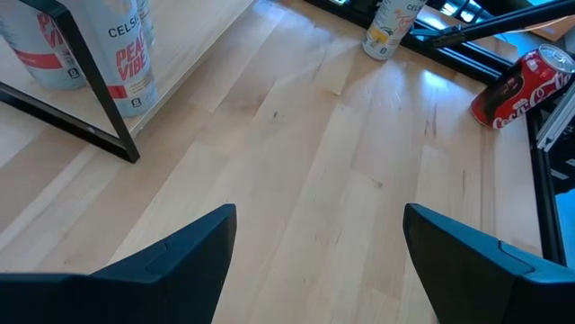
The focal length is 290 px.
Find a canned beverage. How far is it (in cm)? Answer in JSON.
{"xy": [540, 73], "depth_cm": 38.7}
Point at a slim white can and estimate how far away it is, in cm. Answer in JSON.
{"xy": [106, 18], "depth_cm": 19.8}
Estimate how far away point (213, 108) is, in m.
0.373
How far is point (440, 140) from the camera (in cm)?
43.7
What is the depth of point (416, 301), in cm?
31.1
